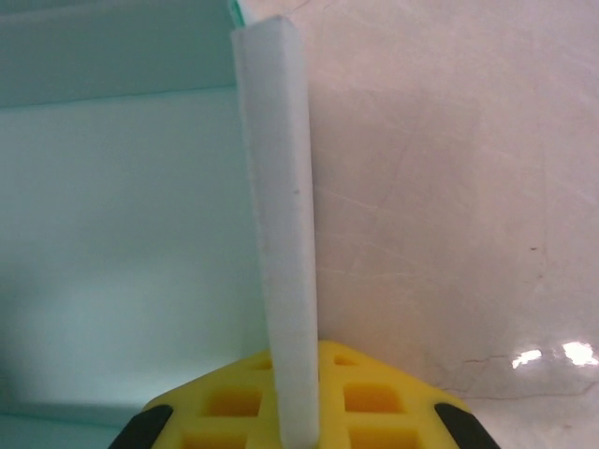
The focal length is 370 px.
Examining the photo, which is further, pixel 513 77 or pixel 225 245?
pixel 225 245

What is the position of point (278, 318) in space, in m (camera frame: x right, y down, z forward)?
(-0.002, 0.012, 0.049)

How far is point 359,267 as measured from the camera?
89 mm

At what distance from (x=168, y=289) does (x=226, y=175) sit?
39 mm

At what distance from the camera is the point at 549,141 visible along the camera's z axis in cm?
7.3

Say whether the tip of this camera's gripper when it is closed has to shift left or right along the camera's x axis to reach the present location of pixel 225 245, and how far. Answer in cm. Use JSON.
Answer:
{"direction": "left", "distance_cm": 2.1}

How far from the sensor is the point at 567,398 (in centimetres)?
8.1

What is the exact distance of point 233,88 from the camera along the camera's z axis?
0.091 m

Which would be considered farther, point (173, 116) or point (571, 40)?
point (173, 116)

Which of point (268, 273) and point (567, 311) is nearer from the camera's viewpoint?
point (268, 273)

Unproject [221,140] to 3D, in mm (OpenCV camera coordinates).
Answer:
(-19, -22, 96)

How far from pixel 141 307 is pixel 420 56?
10.1 centimetres

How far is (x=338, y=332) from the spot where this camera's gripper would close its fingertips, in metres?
0.012

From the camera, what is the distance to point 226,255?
103mm

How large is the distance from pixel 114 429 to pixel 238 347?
0.191 ft

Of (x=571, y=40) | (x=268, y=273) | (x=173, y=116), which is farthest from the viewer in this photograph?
(x=173, y=116)

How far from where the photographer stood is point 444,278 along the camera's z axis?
84 mm

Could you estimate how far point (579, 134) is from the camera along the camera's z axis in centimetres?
7.2

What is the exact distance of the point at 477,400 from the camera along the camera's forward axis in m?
0.087

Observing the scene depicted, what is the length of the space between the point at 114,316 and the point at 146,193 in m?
0.042

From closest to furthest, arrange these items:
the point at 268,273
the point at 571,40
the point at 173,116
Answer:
the point at 268,273, the point at 571,40, the point at 173,116

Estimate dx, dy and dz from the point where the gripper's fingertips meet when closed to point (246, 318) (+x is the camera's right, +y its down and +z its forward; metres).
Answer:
(-0.015, -0.009, 0.012)

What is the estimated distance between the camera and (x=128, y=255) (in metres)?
0.110

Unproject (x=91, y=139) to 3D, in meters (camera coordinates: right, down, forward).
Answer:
(-0.058, -0.025, 0.104)

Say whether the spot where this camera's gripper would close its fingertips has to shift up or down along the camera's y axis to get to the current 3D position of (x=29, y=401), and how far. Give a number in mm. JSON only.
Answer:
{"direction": "down", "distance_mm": 27}

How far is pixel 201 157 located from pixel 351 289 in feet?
0.171
